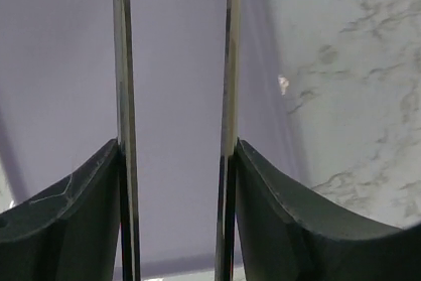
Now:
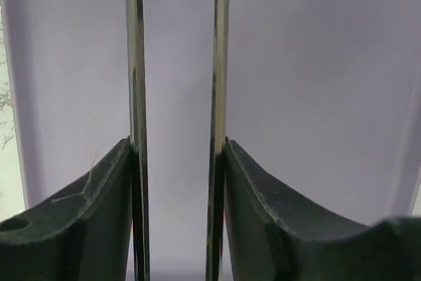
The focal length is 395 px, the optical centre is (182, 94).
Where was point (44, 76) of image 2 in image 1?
[16, 133]
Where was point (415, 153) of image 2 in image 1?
[290, 128]
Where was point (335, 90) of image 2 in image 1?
[206, 94]
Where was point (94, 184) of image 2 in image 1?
on the gripper
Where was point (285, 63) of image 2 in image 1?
[162, 85]
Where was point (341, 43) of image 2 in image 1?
[196, 60]
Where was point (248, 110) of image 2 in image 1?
[150, 124]
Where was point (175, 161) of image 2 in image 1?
hidden
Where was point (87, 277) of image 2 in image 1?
on the gripper
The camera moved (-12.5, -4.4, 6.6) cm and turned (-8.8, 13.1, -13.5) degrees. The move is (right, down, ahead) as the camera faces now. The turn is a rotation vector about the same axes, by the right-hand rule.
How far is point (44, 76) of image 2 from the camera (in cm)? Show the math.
Match in image 1: (16, 133)
Lens distortion: small
Without the rotation = (16, 133) rotated by (8.8, -13.1, 13.5) degrees = (-102, 16)
Shift in x = -102 - 44 = -146 px
Pixels from centre = -102 - 182 = -284 px
Depth = (focal length × move right - pixels from centre × move ahead) / shift = (395 × (-12.5) - (-284) × 6.6) / (-146) = (-4937.5 - (-1874.4)) / (-146) = -3063.1 / (-146) = 21.0 cm
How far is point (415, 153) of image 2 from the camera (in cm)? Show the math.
Match in image 1: (290, 128)
Lens distortion: small
Without the rotation = (290, 128) rotated by (8.8, -13.1, 13.5) degrees = (194, 80)
Shift in x = 194 - 415 = -221 px
Pixels from centre = 194 - 182 = 12 px
Depth = (focal length × move right - pixels from centre × move ahead) / shift = (395 × (-12.5) - 12 × 6.6) / (-221) = (-4937.5 - 79.2) / (-221) = -5016.7 / (-221) = 22.7 cm
